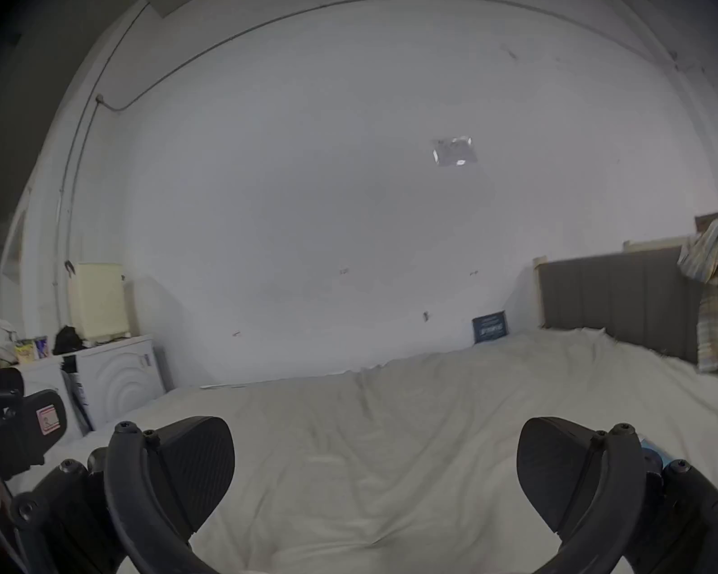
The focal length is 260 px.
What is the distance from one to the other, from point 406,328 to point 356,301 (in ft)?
0.872

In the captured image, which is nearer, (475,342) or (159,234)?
(475,342)

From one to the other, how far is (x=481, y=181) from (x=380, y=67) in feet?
3.078

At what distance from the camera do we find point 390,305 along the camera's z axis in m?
1.182

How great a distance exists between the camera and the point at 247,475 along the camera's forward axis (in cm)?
42.5

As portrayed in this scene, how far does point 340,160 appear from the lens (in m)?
1.214

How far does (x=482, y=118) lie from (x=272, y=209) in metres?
1.256

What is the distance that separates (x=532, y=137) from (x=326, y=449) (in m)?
1.742

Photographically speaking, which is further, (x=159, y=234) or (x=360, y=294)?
(x=159, y=234)

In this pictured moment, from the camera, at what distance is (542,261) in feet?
3.331

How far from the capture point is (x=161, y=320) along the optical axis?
1336mm

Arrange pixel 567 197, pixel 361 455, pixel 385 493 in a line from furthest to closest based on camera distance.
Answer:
1. pixel 567 197
2. pixel 361 455
3. pixel 385 493

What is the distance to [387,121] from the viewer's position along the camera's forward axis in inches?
46.62

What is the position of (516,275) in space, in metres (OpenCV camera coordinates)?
(0.778, -0.063, 1.116)

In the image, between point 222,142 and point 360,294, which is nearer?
point 360,294

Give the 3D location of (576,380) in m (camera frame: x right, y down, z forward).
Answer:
(0.546, 0.236, 0.462)

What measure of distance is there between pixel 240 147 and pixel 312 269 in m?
0.893

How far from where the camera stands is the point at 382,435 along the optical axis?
1.747 feet

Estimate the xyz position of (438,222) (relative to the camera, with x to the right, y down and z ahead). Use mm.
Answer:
(378, -311, 1163)

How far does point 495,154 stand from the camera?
1124 millimetres

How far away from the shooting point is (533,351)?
75.4 cm

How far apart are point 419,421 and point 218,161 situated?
1.661 m

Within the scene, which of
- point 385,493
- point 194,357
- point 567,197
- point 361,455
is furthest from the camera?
point 194,357
